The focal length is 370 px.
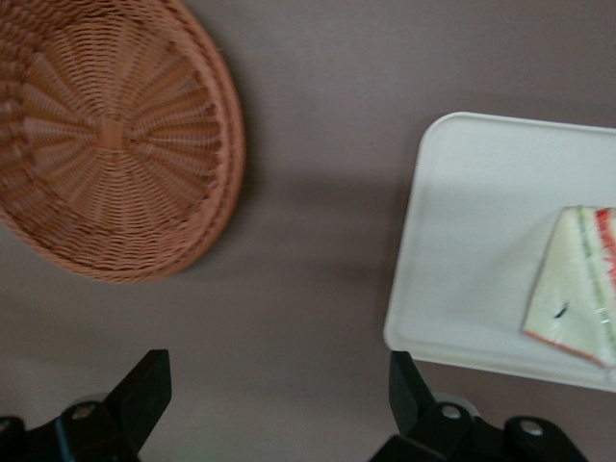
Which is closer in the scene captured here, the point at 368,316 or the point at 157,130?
the point at 157,130

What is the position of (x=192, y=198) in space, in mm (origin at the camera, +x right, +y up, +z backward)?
(-123, 39, -391)

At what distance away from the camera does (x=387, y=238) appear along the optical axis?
39.0 centimetres

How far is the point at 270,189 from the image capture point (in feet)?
1.275

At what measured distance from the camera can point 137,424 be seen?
0.392 ft

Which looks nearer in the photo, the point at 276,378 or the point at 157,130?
the point at 157,130

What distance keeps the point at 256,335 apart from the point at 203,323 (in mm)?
66

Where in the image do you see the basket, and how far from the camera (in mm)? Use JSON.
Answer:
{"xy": [106, 143], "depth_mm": 387}

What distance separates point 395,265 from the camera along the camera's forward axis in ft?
1.307

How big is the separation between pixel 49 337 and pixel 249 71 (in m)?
0.431

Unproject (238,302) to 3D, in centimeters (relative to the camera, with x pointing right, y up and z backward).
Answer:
(-8.5, -7.8, -43.7)

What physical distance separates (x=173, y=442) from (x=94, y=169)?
0.382 m

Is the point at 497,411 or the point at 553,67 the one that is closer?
the point at 553,67

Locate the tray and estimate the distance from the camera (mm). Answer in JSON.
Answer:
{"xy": [461, 250], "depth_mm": 384}

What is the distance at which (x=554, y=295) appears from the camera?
375mm

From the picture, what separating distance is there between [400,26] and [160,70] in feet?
0.749

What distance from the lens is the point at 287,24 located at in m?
0.340

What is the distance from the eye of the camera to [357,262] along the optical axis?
403 millimetres

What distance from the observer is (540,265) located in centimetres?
37.8

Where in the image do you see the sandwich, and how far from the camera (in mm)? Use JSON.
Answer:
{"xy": [572, 289], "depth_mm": 366}
